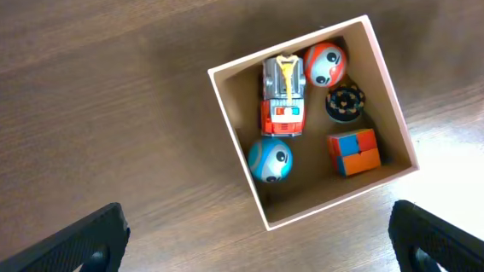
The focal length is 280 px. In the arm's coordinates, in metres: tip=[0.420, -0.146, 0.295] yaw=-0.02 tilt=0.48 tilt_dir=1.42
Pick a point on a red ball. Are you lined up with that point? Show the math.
Red ball: at (326, 63)
Going straight down, the gripper lands at: (244, 146)
Error right in the picture ~ 0.100 m
Error up in the picture ~ 0.110 m
Picture right, in the arm's axes = (cos(yaw), sin(yaw)) = (cos(-0.02), sin(-0.02)) = (1.000, -0.020)
Picture up, in the arm's axes = (-sin(yaw), cos(yaw)) = (0.020, 1.000)
Move = error right * picture right + error up * picture up = 0.100 * (1.000, -0.020) + 0.110 * (0.020, 1.000) = (0.102, 0.108) m
New position = tip + move = (0.420, -0.146) + (0.102, 0.108) = (0.522, -0.038) m
Length of the move = sqrt(0.102**2 + 0.108**2) = 0.149 m
Lined up (within 0.02 m)? 0.149 >= 0.02, so no
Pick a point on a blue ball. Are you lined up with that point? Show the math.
Blue ball: at (269, 160)
Going straight down, the gripper lands at: (244, 146)
Error right in the picture ~ 0.029 m
Error up in the picture ~ -0.012 m
Picture right, in the arm's axes = (cos(yaw), sin(yaw)) = (cos(-0.02), sin(-0.02)) = (1.000, -0.020)
Picture up, in the arm's axes = (-sin(yaw), cos(yaw)) = (0.020, 1.000)
Move = error right * picture right + error up * picture up = 0.029 * (1.000, -0.020) + (-0.012) * (0.020, 1.000) = (0.029, -0.013) m
New position = tip + move = (0.420, -0.146) + (0.029, -0.013) = (0.449, -0.159) m
Length of the move = sqrt(0.029**2 + (-0.013)**2) = 0.032 m
Lined up (within 0.02 m)? 0.032 >= 0.02, so no
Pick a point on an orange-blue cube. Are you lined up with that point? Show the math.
Orange-blue cube: at (354, 152)
Going straight down, the gripper lands at: (244, 146)
Error right in the picture ~ 0.142 m
Error up in the picture ~ -0.002 m
Picture right, in the arm's axes = (cos(yaw), sin(yaw)) = (cos(-0.02), sin(-0.02)) = (1.000, -0.020)
Picture up, in the arm's axes = (-sin(yaw), cos(yaw)) = (0.020, 1.000)
Move = error right * picture right + error up * picture up = 0.142 * (1.000, -0.020) + (-0.002) * (0.020, 1.000) = (0.142, -0.005) m
New position = tip + move = (0.420, -0.146) + (0.142, -0.005) = (0.562, -0.151) m
Length of the move = sqrt(0.142**2 + (-0.005)**2) = 0.142 m
Lined up (within 0.02 m)? 0.142 >= 0.02, so no
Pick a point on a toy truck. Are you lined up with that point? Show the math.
Toy truck: at (283, 95)
Going straight down, the gripper lands at: (244, 146)
Error right in the picture ~ 0.045 m
Error up in the picture ~ 0.067 m
Picture right, in the arm's axes = (cos(yaw), sin(yaw)) = (cos(-0.02), sin(-0.02)) = (1.000, -0.020)
Picture up, in the arm's axes = (-sin(yaw), cos(yaw)) = (0.020, 1.000)
Move = error right * picture right + error up * picture up = 0.045 * (1.000, -0.020) + 0.067 * (0.020, 1.000) = (0.046, 0.066) m
New position = tip + move = (0.420, -0.146) + (0.046, 0.066) = (0.466, -0.080) m
Length of the move = sqrt(0.046**2 + 0.066**2) = 0.080 m
Lined up (within 0.02 m)? 0.080 >= 0.02, so no
